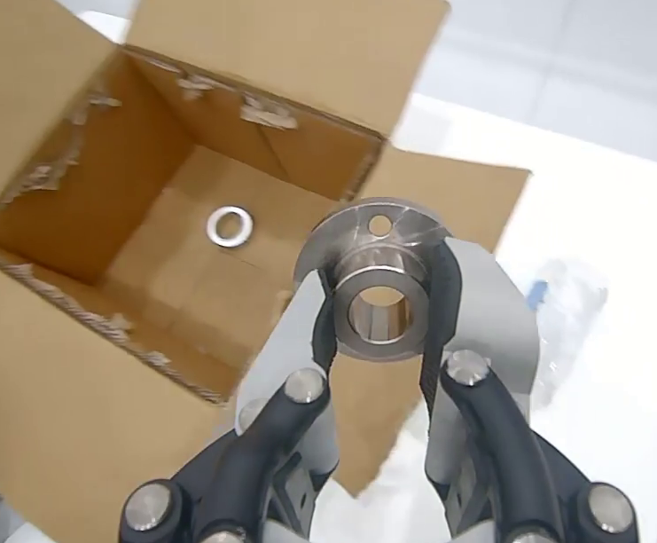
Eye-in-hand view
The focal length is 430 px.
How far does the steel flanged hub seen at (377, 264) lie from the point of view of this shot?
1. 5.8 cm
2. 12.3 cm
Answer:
2
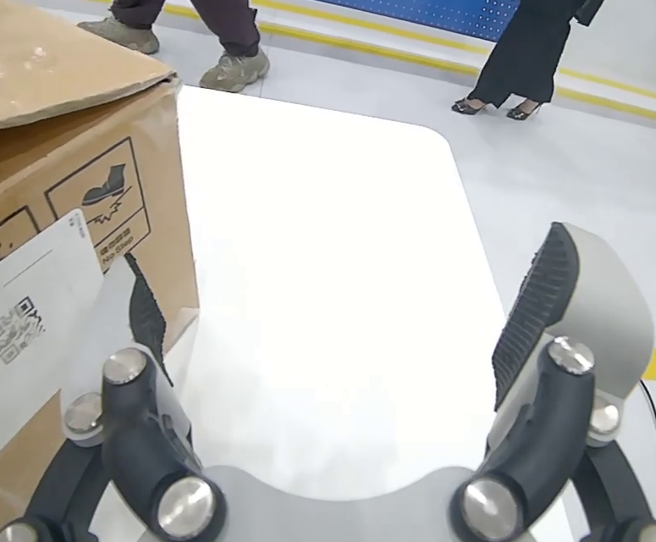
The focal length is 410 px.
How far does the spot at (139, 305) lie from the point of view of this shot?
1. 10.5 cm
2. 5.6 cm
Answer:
1
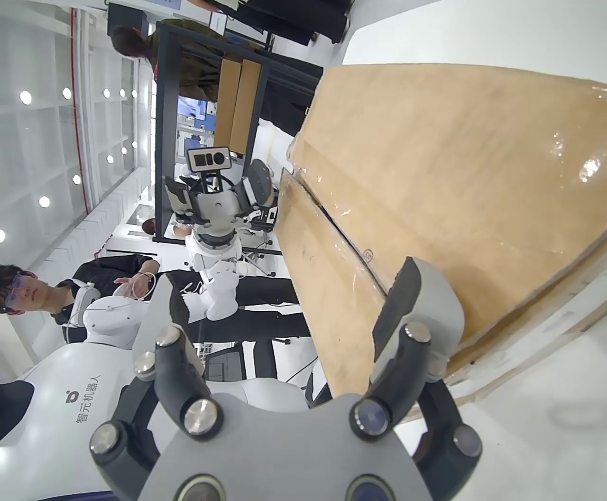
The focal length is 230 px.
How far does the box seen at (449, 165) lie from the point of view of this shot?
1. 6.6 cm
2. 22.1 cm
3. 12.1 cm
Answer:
3
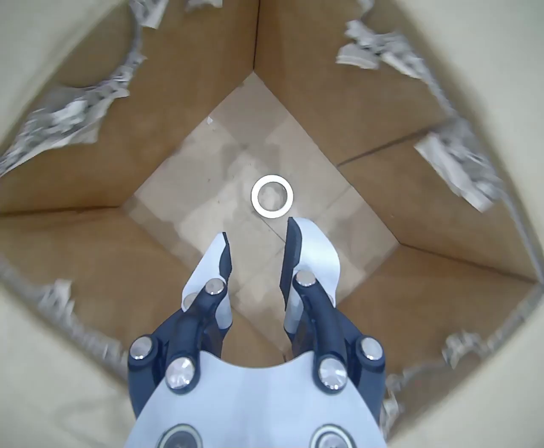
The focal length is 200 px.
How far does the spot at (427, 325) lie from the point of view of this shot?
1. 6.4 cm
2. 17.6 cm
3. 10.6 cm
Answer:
2
